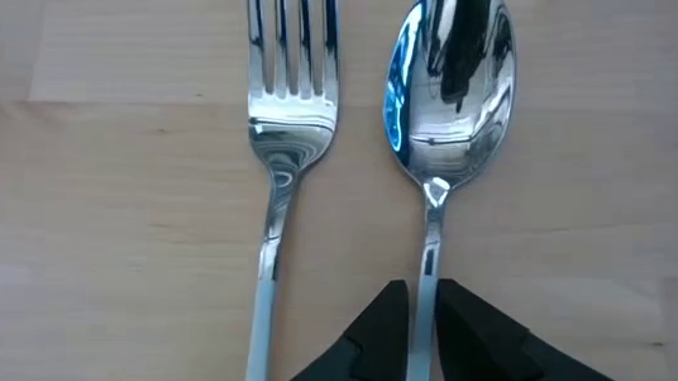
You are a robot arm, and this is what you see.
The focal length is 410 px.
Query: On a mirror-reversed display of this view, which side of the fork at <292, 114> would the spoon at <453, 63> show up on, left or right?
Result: left
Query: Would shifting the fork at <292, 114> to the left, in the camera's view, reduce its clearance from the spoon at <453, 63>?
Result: no
